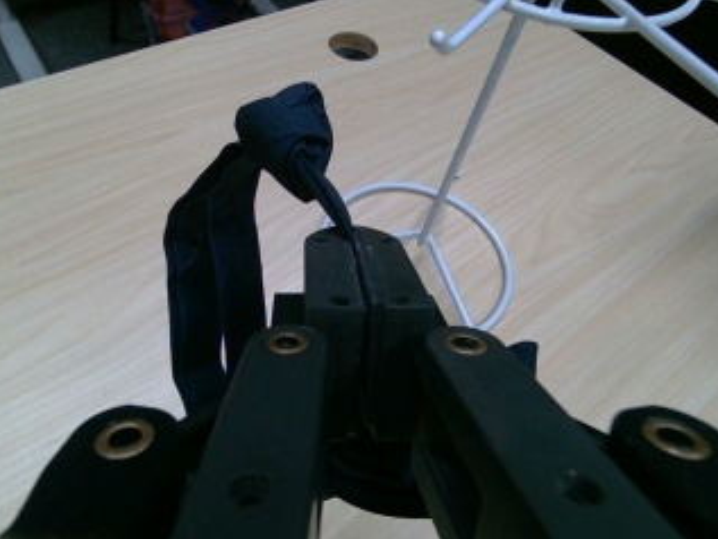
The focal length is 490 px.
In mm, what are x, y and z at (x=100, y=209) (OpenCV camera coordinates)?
(-180, -42, 326)

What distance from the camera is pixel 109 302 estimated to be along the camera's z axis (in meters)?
0.29

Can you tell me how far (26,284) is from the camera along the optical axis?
0.29 metres

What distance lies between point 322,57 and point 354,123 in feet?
0.31

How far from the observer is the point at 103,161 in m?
0.35

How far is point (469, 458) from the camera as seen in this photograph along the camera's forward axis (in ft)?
0.21

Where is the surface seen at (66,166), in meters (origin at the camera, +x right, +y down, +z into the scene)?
(-0.214, -0.076, 0.342)

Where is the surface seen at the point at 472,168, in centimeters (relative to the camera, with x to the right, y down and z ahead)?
(9.2, -8.3, 41.3)

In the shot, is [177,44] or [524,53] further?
[524,53]

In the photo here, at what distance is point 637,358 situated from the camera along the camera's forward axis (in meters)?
0.34

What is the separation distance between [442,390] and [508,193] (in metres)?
0.36

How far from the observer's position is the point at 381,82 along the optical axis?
0.46 metres

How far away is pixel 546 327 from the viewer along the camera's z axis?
33.9 centimetres

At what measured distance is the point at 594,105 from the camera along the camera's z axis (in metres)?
0.50

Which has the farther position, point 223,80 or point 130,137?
point 223,80

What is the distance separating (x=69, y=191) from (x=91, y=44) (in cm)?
145.7

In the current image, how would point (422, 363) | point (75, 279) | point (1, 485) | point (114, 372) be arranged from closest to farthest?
point (422, 363) < point (1, 485) < point (114, 372) < point (75, 279)

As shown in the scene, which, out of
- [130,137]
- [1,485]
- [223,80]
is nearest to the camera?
[1,485]

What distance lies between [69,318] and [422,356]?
0.27 meters

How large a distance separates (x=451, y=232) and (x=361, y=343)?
0.29 metres

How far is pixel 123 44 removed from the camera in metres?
1.48

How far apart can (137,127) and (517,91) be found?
1.155 ft

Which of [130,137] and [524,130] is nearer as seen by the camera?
[130,137]
